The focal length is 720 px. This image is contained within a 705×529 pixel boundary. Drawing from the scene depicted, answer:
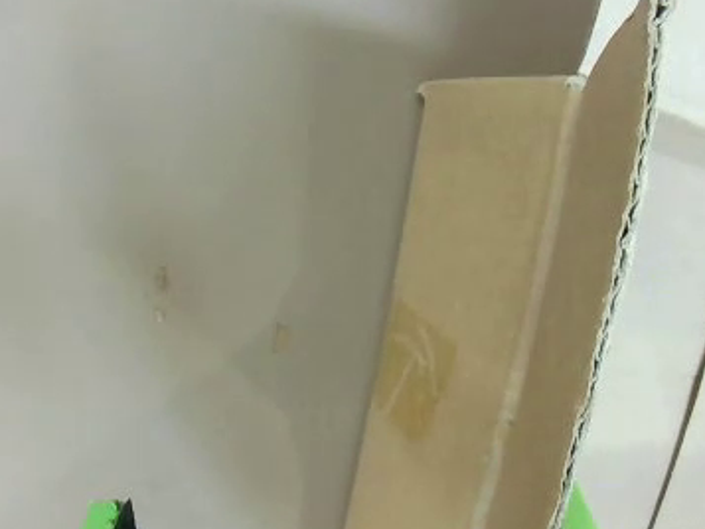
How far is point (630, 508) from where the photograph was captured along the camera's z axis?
415 millimetres

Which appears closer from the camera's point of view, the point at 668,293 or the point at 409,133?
the point at 409,133

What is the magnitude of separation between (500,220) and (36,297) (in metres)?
0.175

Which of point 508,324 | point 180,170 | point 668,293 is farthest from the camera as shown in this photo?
point 668,293

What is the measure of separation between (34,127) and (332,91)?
0.119m

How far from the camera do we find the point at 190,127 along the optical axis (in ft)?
0.880

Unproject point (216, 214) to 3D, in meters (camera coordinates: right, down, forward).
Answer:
(-0.054, -0.020, 0.279)

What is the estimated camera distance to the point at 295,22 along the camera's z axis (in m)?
0.275

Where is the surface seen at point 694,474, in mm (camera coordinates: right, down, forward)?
(235, 139, 436)

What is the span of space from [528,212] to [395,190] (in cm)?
9.0

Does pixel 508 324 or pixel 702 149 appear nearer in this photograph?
pixel 508 324

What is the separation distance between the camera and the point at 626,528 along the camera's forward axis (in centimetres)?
41.8

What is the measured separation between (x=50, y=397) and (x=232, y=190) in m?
0.112

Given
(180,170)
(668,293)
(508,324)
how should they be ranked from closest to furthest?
(508,324) < (180,170) < (668,293)

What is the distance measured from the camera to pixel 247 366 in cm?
29.8

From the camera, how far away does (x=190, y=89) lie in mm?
265

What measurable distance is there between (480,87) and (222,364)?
0.152 metres

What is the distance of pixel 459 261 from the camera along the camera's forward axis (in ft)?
0.867

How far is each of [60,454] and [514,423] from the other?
0.184 metres

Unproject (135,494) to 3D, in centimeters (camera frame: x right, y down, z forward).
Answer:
(-9.3, 10.0, 29.0)

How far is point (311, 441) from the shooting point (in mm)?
318

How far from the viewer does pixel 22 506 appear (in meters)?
0.271

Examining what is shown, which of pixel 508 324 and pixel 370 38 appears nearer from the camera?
pixel 508 324
